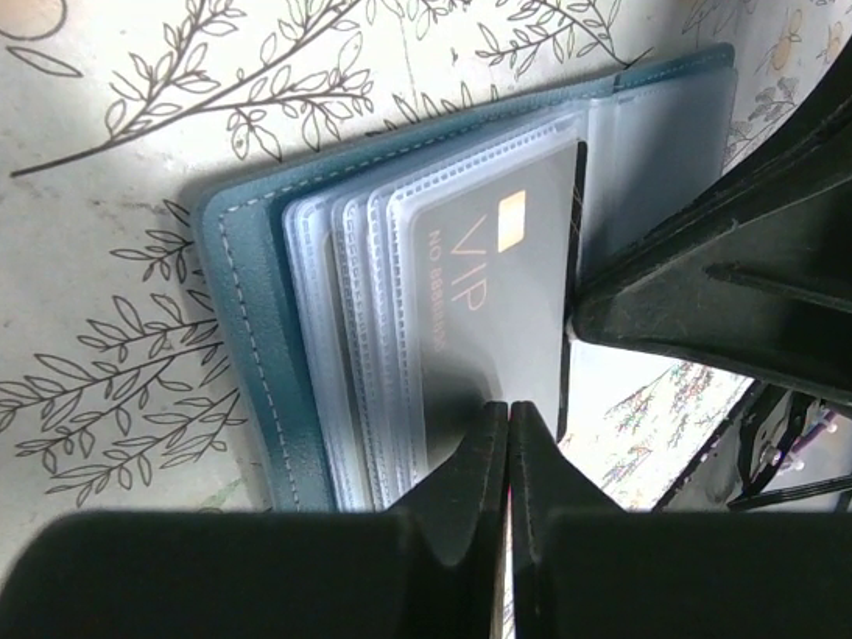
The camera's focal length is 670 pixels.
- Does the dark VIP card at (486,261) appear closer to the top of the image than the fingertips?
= Yes
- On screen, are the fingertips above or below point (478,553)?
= Above
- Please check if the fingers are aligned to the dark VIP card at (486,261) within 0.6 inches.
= No
